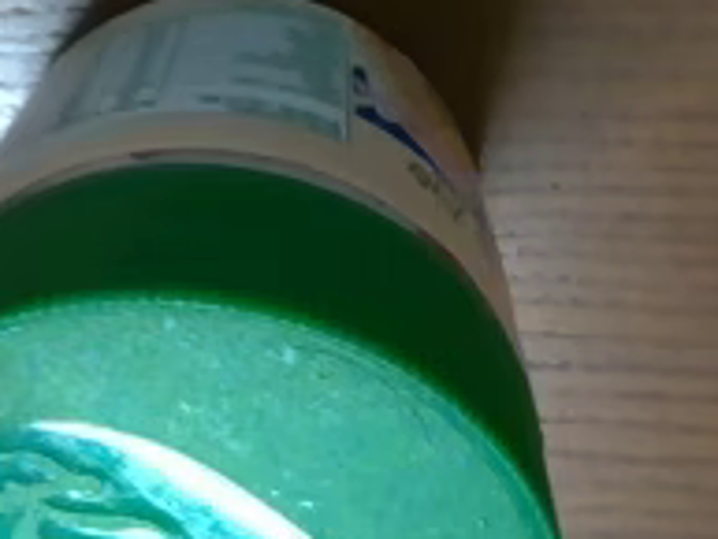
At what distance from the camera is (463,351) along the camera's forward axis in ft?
0.326

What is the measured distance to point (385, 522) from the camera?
0.098 metres

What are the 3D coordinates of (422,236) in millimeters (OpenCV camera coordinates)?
(5, -3, 110)

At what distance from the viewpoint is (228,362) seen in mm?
92

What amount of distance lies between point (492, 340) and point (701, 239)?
0.084 metres

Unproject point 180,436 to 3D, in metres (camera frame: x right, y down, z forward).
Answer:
(-0.014, 0.013, 0.094)

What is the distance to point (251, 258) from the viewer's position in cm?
9.5

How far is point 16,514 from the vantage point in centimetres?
9.7

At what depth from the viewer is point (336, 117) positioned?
12.2 centimetres

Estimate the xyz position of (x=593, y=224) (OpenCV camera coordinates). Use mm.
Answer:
(33, -7, 180)

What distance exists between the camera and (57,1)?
0.162 meters

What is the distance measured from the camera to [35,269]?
94 millimetres

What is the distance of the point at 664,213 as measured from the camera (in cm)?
17.9

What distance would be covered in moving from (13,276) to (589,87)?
99 mm

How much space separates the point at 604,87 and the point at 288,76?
0.059m

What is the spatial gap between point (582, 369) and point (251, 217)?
103 mm

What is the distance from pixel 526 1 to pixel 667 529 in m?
0.093
